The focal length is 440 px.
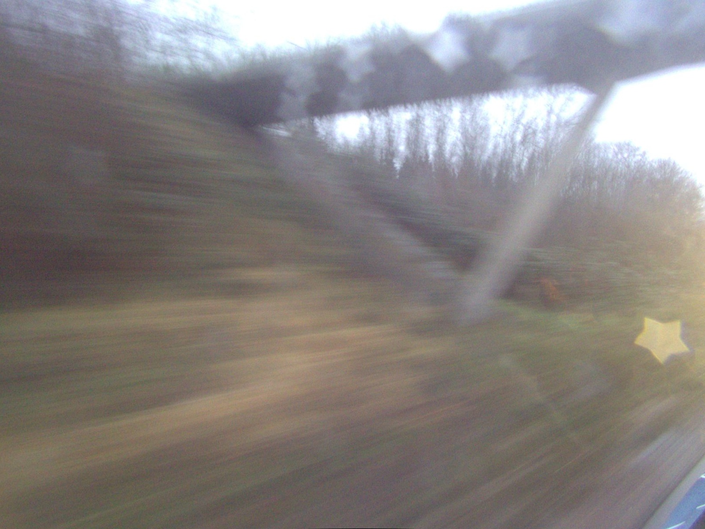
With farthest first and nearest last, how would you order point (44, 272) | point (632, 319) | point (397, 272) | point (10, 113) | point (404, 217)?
point (404, 217)
point (632, 319)
point (397, 272)
point (44, 272)
point (10, 113)

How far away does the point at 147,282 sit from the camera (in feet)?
17.2

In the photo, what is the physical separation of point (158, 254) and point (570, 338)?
7.62 meters

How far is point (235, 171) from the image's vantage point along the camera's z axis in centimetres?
681

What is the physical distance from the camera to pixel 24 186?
473cm

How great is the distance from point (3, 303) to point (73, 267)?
2.41 ft

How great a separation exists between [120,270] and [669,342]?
957cm

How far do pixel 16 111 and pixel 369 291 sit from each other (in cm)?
459

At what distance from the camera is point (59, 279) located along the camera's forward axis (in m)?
4.99

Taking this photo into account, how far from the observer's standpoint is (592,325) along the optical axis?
10.1 metres

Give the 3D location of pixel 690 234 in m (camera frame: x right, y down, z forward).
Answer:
(17.83, -1.51, 22.58)

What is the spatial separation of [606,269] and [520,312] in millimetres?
5845

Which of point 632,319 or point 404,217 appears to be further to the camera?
point 404,217

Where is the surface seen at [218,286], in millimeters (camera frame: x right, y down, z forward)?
(-1656, 256, 5450)

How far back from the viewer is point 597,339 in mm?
8588

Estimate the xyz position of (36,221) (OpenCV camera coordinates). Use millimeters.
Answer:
(-3695, -488, 5215)

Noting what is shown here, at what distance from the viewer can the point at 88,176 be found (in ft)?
19.0

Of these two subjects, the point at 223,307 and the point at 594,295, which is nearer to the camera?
the point at 223,307

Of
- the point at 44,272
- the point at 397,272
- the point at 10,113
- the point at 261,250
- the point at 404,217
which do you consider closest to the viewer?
the point at 10,113

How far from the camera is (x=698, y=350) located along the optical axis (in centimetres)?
745

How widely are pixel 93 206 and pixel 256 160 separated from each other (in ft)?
13.5

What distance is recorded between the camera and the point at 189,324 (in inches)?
184

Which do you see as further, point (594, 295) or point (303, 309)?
point (594, 295)
